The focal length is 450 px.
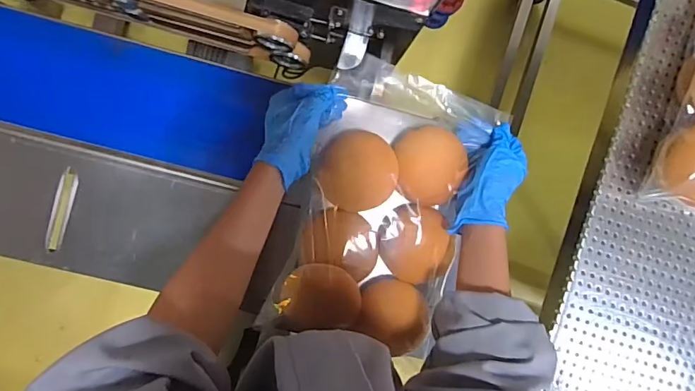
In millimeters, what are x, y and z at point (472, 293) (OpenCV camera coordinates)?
(127, 100, 456)

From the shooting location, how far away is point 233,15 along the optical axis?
0.49 metres

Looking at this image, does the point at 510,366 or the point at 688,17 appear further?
the point at 688,17

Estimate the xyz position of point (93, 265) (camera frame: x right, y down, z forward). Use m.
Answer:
(-0.314, 0.087, 0.554)

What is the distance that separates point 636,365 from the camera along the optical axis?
561mm

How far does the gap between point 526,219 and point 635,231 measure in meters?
0.71

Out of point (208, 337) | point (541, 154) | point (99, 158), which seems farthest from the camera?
point (541, 154)

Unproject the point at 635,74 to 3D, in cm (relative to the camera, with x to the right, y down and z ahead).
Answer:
(36.2, -15.2, 56.3)

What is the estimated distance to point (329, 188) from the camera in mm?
533

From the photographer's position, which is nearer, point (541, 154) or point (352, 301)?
point (352, 301)

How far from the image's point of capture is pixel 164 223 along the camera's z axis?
563 mm

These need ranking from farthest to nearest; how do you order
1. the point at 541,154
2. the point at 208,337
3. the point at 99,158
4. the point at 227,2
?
the point at 541,154 > the point at 99,158 > the point at 227,2 > the point at 208,337

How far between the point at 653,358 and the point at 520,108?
32.52 inches

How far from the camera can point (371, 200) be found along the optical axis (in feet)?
1.77

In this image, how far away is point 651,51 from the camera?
22.05 inches

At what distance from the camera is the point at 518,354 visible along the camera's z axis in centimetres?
41.3

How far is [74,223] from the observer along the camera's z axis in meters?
0.56

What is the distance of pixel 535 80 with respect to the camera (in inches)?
48.39

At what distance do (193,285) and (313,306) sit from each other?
17.3cm

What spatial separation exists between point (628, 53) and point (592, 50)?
24.52 inches

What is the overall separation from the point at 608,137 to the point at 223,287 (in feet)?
1.62

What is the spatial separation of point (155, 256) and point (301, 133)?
252 mm

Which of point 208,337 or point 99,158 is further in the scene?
point 99,158
